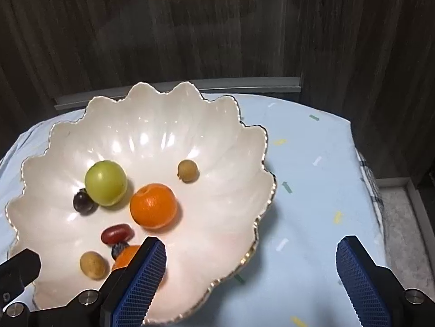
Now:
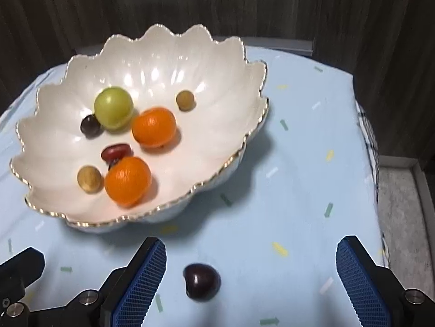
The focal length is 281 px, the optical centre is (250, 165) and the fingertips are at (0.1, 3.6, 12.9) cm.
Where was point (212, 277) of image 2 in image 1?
out of view
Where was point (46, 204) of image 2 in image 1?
[52, 298]
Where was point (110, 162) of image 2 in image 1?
[112, 247]
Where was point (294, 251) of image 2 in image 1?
[311, 321]
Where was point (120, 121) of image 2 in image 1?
[115, 198]
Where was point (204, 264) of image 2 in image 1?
out of view
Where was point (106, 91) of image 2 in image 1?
[96, 166]
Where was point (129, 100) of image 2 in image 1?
[121, 175]
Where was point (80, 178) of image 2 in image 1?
[83, 266]
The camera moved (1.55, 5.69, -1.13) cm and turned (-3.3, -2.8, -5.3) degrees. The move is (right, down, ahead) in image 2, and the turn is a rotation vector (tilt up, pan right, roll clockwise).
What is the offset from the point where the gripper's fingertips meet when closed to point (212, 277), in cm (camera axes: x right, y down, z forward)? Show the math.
Same point in image 1: out of view, so can't triangulate
Estimated depth ≈ 19.9 cm
Right of the camera ≈ -2.9 cm
Down from the camera ≈ 8.4 cm
From the fingertips = (right, down, depth) - fingertips = (-2.9, 8.4, 19.9) - (0.1, 3.6, 12.9) = (-3.0, 4.8, 7.0) cm
Would the fingertips close on that exact spot? no
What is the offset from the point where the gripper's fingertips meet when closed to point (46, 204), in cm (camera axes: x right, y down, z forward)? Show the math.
Same point in image 1: (52, 298)
Lens distortion: too large to triangulate
Estimated depth ≈ 19.6 cm
Right of the camera ≈ -17.8 cm
Down from the camera ≈ 3.5 cm
From the fingertips = (right, down, depth) - fingertips = (-17.8, 3.5, 19.6) - (0.1, 3.6, 12.9) = (-17.9, -0.1, 6.7) cm
Would the fingertips close on that exact spot? no
